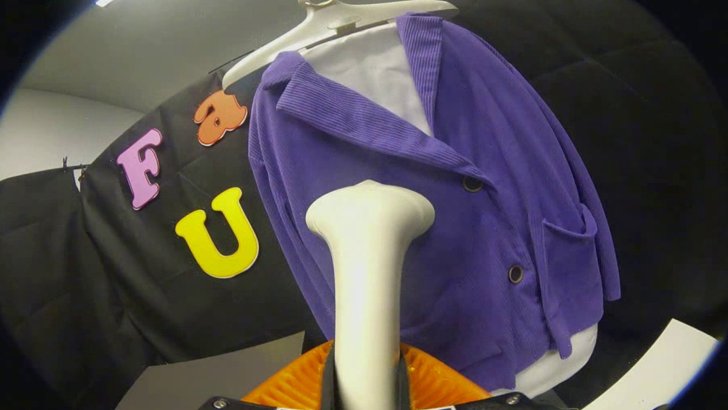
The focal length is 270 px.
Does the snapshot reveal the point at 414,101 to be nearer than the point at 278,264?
Yes

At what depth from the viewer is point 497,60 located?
254mm

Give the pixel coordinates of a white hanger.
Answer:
(331, 17)

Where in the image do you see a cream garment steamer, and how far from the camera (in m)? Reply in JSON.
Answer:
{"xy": [368, 309], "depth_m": 0.117}

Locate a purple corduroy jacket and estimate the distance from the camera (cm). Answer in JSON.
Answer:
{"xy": [453, 194], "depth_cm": 26.7}

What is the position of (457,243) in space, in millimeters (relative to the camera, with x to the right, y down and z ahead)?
(101, 46, 272)

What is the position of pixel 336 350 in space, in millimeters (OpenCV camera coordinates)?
(-13, 79, 109)

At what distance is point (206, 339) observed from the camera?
0.765 m

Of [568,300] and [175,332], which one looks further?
[175,332]

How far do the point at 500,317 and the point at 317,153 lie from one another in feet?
0.974

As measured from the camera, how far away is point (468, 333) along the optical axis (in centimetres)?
26.6

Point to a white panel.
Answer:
(647,389)

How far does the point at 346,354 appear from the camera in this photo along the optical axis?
104mm

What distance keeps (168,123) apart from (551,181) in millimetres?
1211

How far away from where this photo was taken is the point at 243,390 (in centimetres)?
26.7

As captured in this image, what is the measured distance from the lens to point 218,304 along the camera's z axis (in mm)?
795

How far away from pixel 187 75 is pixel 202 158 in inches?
22.87

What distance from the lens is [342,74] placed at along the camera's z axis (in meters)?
0.289

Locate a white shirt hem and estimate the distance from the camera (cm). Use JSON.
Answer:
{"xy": [554, 369], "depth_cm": 23.7}

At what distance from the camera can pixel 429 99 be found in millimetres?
261

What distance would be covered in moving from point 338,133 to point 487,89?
18.2 centimetres
